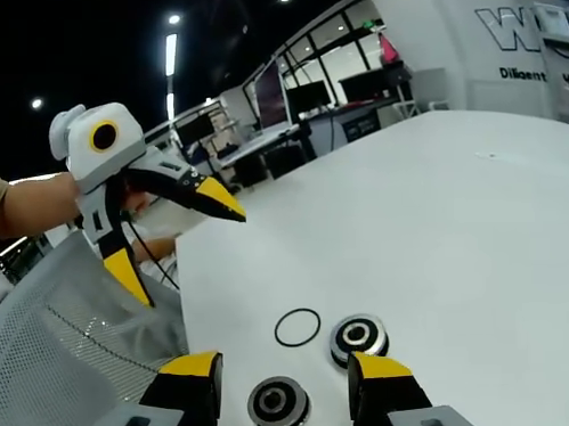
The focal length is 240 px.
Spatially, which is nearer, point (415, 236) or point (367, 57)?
point (415, 236)

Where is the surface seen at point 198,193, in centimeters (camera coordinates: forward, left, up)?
(18.4, 6.8, 1.7)

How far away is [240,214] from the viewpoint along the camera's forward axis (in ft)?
0.611

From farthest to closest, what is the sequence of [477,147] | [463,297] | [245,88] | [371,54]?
[245,88] → [371,54] → [477,147] → [463,297]

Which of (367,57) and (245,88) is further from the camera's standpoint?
(245,88)

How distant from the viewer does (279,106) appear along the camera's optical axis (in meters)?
0.716

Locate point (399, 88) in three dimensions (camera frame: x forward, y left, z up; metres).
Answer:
(1.917, -1.099, 1.236)

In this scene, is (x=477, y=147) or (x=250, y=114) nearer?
(x=477, y=147)

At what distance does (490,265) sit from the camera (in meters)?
0.160

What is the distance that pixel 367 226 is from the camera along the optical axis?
30.1cm

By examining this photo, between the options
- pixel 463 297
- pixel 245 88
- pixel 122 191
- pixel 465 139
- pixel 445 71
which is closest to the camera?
pixel 463 297

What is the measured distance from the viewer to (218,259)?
37.9cm

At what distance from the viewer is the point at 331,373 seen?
14.7 cm

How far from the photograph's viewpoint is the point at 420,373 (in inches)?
4.61

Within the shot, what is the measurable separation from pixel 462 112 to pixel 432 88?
4.405 ft

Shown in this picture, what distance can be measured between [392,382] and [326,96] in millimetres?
2796

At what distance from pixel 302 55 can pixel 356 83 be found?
4.658ft

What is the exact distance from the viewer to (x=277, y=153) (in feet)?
8.674

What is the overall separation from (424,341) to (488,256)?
115 mm

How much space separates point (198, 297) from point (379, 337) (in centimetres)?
24.4

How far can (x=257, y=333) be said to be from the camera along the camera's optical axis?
21.0cm

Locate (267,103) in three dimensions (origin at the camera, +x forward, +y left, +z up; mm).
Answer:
(817, 62, 405)
